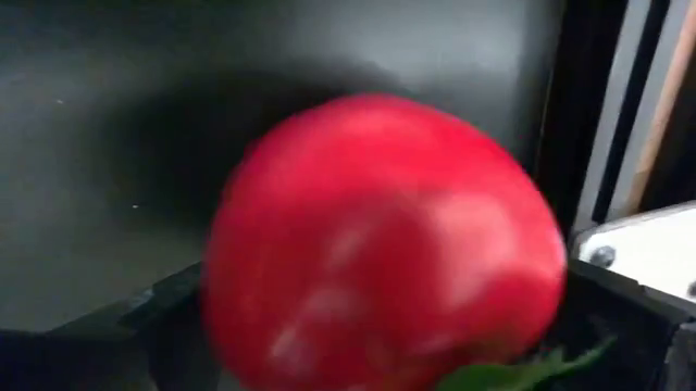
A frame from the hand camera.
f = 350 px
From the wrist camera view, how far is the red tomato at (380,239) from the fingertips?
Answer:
49 mm
